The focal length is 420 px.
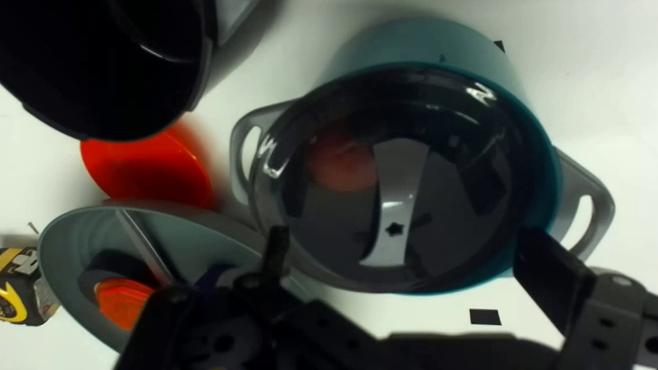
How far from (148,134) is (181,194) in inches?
5.07

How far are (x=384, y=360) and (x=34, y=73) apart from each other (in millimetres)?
189

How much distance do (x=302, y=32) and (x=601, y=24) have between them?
140 mm

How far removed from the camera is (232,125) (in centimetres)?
26.2

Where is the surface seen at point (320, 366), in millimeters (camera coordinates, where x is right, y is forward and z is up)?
(-2, 83, -36)

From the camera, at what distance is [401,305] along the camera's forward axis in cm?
33.6

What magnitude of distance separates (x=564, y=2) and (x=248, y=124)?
5.94 inches

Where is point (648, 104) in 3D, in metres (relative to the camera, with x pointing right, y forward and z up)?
(0.156, 0.210, 0.040)

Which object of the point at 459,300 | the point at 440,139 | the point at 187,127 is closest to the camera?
the point at 440,139

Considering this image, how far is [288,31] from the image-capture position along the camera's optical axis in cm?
22.1

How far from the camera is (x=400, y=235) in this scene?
6.45 inches

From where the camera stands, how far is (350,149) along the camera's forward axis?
154mm

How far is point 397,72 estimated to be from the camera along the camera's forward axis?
0.444ft

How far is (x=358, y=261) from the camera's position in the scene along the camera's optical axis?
0.609ft

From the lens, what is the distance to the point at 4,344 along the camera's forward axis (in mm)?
525

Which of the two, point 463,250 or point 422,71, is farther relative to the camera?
point 463,250

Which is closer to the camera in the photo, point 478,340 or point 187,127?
point 478,340

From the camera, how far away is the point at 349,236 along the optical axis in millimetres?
179

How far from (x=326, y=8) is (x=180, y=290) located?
16.0 cm

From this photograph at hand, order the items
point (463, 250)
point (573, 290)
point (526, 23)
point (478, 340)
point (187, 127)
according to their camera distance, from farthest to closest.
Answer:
1. point (187, 127)
2. point (526, 23)
3. point (463, 250)
4. point (573, 290)
5. point (478, 340)

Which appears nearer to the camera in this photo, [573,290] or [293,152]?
[573,290]

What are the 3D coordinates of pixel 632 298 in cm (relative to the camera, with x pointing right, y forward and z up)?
(7.7, 10.9, -2.9)

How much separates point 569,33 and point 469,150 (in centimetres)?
9.9
